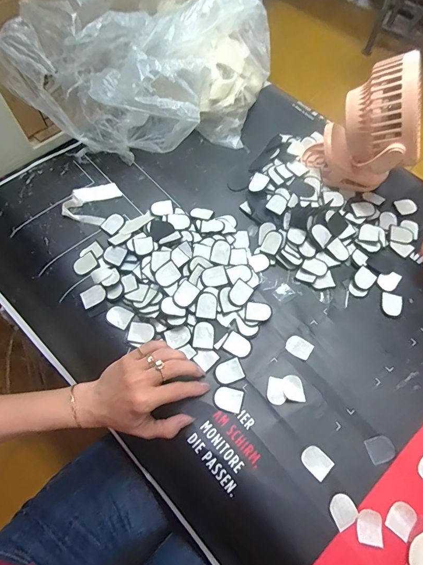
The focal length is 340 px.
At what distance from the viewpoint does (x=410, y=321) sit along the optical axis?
416 mm

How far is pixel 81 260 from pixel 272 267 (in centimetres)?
25.3

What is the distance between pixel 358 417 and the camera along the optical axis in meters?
0.37

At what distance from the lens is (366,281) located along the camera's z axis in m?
0.44

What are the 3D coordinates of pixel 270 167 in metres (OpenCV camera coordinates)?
(0.087, -0.169, 0.498)

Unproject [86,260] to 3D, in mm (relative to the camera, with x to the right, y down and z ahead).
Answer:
(-165, -29, 448)

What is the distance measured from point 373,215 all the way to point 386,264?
0.251 feet

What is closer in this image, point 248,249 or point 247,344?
point 247,344

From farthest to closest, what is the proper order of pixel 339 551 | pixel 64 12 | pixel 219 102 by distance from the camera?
pixel 219 102
pixel 64 12
pixel 339 551

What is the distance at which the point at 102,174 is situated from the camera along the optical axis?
0.51 meters

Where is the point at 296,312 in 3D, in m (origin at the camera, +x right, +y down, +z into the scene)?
(0.107, 0.038, 0.425)

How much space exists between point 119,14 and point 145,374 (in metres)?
0.45

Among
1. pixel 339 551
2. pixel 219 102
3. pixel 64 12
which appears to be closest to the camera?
pixel 339 551

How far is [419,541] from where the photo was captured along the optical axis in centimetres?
32.2

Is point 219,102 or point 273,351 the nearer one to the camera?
point 273,351

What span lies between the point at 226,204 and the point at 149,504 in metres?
0.43

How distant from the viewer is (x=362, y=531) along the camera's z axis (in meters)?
0.33

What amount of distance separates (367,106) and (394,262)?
0.648 ft

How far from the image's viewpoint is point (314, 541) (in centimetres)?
32.6

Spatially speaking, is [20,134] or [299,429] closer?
[299,429]

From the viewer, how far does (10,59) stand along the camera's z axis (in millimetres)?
426

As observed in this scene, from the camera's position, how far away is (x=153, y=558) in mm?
468

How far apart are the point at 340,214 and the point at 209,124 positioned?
0.826 feet
